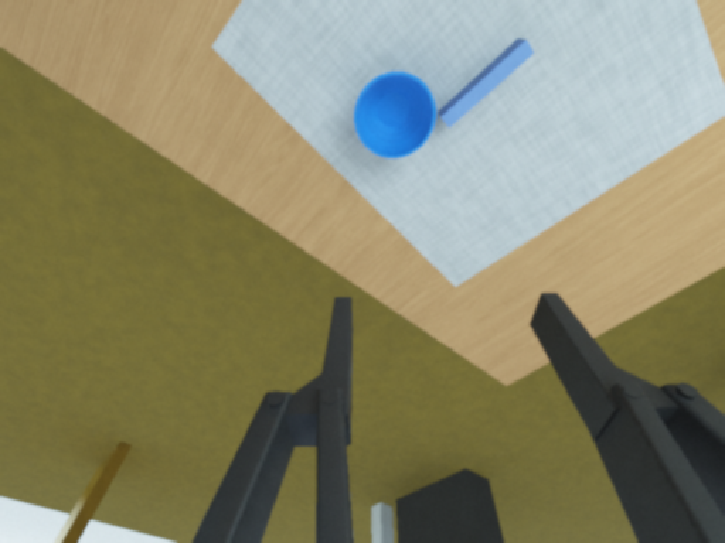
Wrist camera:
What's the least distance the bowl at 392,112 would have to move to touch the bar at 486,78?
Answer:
11 mm
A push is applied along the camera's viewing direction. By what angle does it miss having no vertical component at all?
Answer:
54 degrees
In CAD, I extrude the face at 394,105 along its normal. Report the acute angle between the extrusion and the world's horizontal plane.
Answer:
90 degrees
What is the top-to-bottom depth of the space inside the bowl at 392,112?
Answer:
35 mm
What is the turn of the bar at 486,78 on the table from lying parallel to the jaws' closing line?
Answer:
43 degrees
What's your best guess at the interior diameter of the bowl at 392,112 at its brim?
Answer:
78 mm
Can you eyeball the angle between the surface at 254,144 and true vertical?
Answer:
90 degrees
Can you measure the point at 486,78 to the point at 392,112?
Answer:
99 mm
